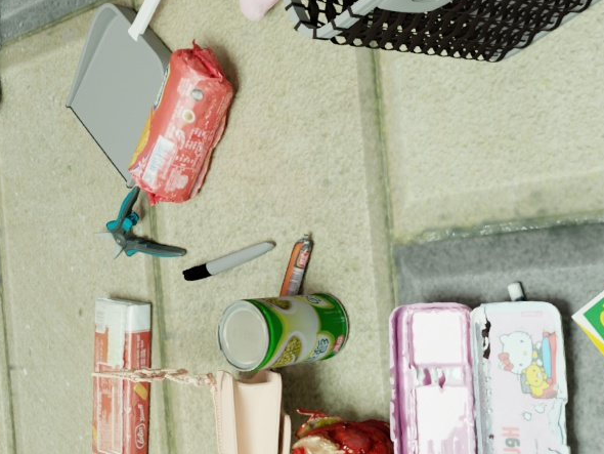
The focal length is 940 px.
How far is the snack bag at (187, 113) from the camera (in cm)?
100.9
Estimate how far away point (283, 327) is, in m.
0.864
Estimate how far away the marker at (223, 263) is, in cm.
101.4
